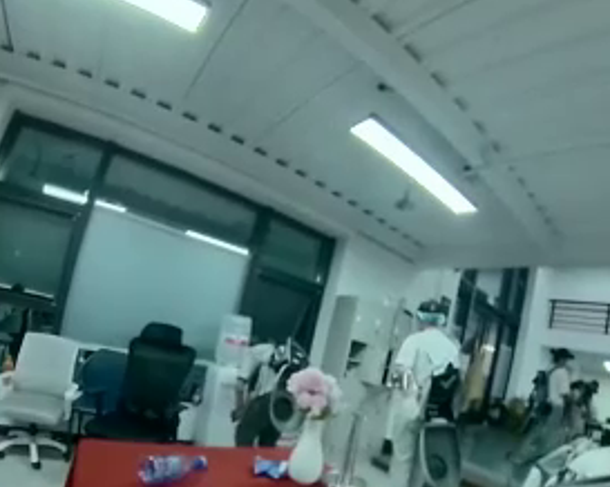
<question>What's the depth of the spot at pixel <130, 284> in this frame?
A: 1.68 meters
B: 3.10 meters</question>
<answer>B</answer>
<question>Which is the more faraway one, the spot at pixel <470, 70> or the spot at pixel <166, 282>?
A: the spot at pixel <166, 282>
B: the spot at pixel <470, 70></question>
<answer>A</answer>
<question>i need the depth for the spot at pixel <568, 220>
A: 5.41 meters
B: 2.78 meters</question>
<answer>B</answer>
